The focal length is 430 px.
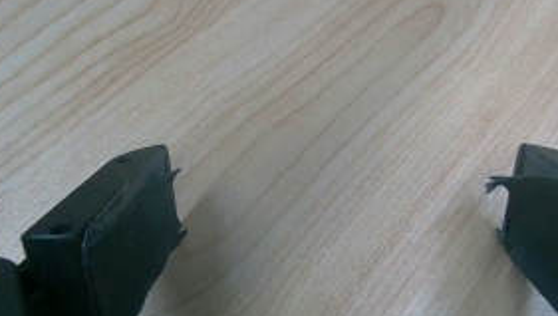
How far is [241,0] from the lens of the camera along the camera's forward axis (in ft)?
0.458

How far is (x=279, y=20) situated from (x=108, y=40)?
0.170 ft

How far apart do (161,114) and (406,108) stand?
0.068 m

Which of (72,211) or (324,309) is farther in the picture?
(324,309)

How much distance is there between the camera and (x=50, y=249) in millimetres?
66

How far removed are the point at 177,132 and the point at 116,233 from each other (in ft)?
0.169

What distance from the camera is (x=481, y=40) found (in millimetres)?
128

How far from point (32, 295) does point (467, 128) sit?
0.346 feet

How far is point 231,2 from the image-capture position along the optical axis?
0.458 feet

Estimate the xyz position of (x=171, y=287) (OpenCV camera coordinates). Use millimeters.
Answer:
(-25, 31, 103)

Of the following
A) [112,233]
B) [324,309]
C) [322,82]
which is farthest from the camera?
[322,82]

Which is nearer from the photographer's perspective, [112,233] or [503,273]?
[112,233]

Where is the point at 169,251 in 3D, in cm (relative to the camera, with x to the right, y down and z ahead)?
(-2.5, 2.2, 10.2)

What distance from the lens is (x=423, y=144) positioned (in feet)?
0.374

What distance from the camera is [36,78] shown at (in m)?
0.131

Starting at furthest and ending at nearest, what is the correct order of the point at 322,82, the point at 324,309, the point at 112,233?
1. the point at 322,82
2. the point at 324,309
3. the point at 112,233

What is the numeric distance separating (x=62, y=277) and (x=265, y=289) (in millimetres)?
47

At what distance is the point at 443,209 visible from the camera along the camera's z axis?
0.347ft

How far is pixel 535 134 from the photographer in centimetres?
11.3

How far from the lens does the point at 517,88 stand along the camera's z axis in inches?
4.71

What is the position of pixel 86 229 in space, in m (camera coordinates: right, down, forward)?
(-0.029, 0.011, 0.068)

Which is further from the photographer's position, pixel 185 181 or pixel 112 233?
pixel 185 181

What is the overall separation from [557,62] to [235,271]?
110 millimetres
